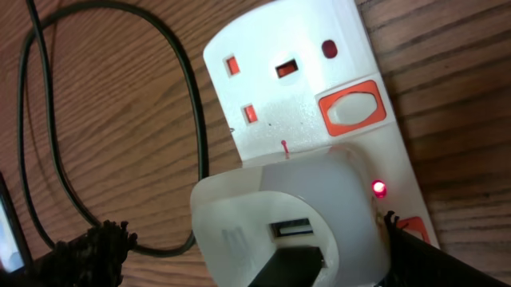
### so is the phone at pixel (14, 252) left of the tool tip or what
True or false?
True

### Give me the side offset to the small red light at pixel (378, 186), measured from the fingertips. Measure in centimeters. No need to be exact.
5 right

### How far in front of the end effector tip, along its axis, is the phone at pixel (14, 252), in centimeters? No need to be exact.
16

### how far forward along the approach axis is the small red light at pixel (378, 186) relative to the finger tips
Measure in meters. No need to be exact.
0.01

